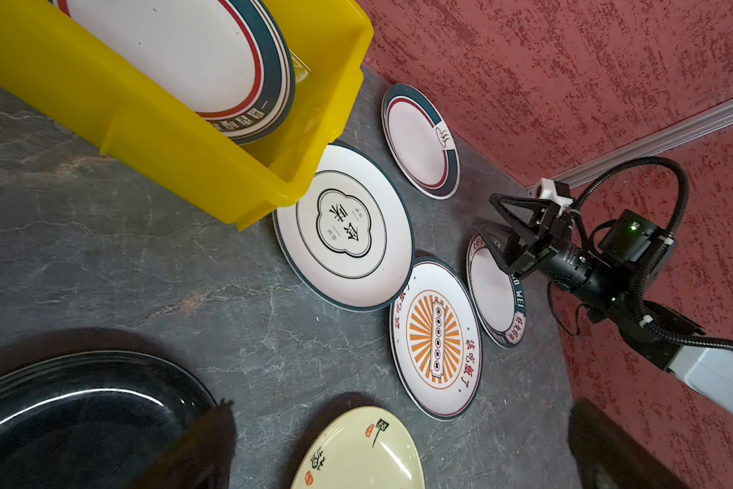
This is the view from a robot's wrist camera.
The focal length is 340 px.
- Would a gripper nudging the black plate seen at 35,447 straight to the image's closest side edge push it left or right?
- Left.
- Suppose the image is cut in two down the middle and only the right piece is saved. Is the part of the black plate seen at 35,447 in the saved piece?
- No.
